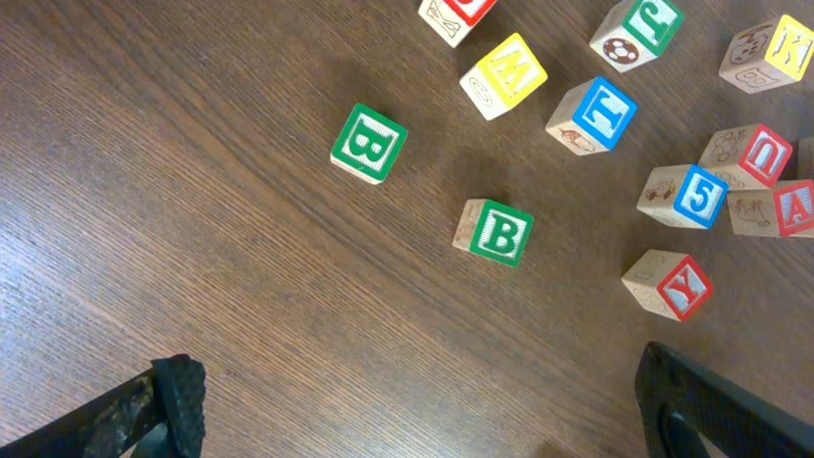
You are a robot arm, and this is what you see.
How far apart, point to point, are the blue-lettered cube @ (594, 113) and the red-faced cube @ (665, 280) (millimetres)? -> 107
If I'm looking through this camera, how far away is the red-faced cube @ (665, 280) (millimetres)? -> 241
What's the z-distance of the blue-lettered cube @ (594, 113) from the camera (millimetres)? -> 225
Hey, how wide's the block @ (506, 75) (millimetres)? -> 39
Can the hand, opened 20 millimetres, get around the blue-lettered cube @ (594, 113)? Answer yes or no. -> no
